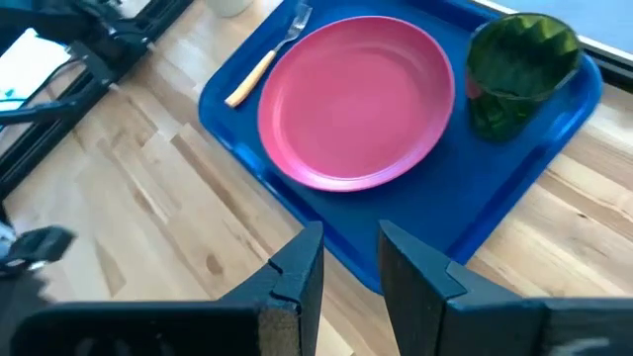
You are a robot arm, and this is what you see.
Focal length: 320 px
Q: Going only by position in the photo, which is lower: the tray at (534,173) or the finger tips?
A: The finger tips
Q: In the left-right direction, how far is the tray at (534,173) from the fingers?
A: Right 8.2 in
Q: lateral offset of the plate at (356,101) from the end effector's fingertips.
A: Right 1.3 in
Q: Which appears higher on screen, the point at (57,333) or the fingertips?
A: The fingertips
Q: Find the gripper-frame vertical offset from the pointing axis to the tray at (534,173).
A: Down 2.2 in
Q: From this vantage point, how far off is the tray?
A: 13.0 in
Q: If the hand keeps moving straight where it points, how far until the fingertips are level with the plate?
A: 13.7 in
